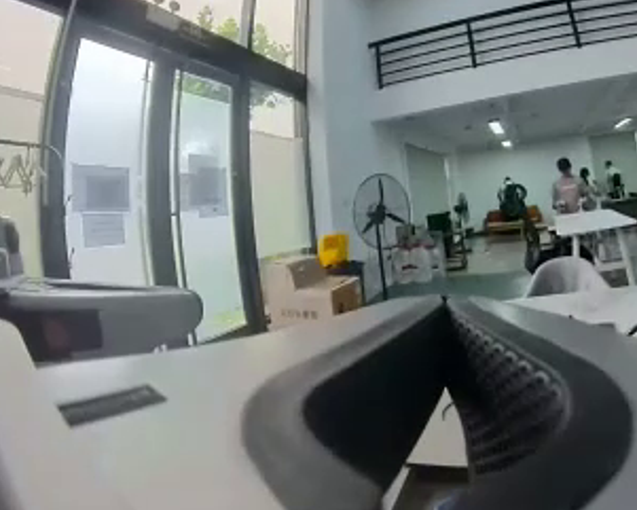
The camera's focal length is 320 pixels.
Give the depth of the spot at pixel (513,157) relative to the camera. 547 centimeters.
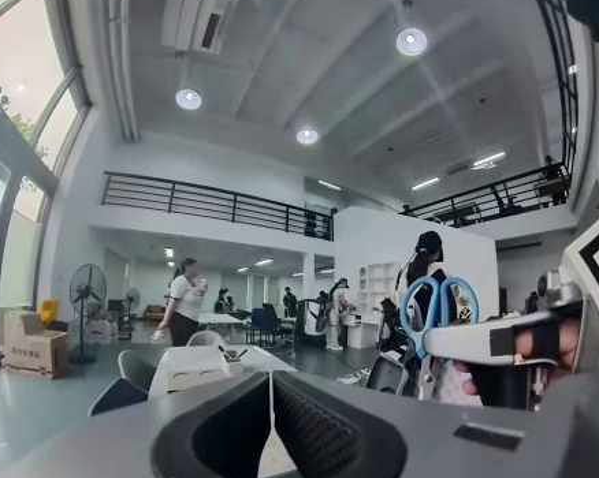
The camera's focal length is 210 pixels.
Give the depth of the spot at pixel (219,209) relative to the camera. 452 centimeters.
